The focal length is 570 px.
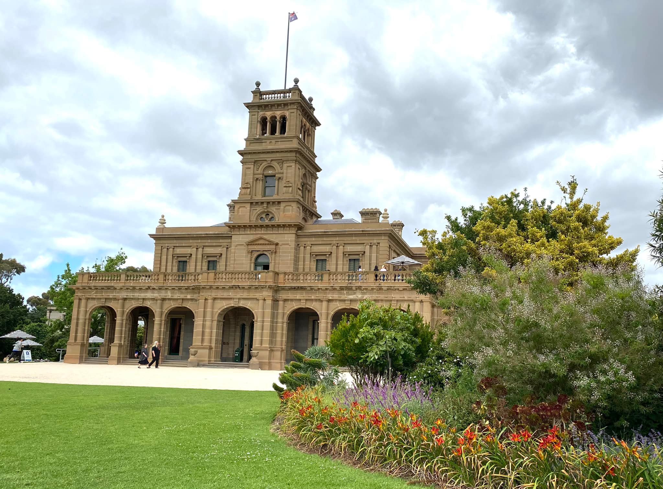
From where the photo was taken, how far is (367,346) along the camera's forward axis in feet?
51.7

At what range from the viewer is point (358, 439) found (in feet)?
30.6

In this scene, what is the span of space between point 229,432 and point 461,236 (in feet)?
48.4

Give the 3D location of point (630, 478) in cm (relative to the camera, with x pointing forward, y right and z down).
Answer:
(666, 349, 274)

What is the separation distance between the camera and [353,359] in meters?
16.4

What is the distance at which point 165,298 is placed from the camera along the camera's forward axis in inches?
1539

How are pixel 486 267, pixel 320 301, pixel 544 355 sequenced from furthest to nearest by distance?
pixel 320 301 > pixel 486 267 > pixel 544 355

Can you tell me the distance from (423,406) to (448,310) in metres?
3.90

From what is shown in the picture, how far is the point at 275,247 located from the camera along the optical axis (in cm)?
4269

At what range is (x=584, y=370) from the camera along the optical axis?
9305 mm

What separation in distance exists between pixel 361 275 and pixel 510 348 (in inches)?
1039

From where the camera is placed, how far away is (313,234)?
1693 inches

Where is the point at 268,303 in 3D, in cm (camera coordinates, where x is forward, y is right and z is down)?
(3684, -406, 380)

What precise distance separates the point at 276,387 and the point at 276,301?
24.3m

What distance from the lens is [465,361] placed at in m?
12.3

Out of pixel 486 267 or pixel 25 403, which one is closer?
pixel 25 403

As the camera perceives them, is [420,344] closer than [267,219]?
Yes

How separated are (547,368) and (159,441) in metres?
6.75

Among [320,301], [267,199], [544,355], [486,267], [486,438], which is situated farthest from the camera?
[267,199]

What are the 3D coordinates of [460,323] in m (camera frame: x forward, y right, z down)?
(11.58, 2.62, 1.61)

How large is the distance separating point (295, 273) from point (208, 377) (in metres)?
11.9

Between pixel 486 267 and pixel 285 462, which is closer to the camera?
pixel 285 462

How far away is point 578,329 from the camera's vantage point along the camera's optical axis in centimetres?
958
